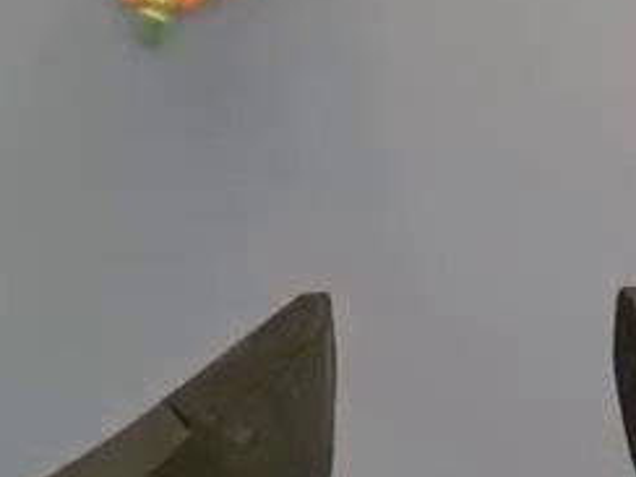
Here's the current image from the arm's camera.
- Hey, which is nearer the camera, the point at (x=629, y=29) or the point at (x=350, y=452)?
- the point at (x=350, y=452)
- Hey, which is nearer the camera, the point at (x=366, y=228) or the point at (x=131, y=413)?
- the point at (x=131, y=413)
- Hey, which is nearer the camera, the point at (x=308, y=447) or the point at (x=509, y=290)?
- the point at (x=308, y=447)
- From the point at (x=308, y=447), how far is the point at (x=629, y=29) (mm)?
- 484 mm
- Does the point at (x=347, y=324) fall at a range of less than 100 mm from the camera? (yes/no)
- no
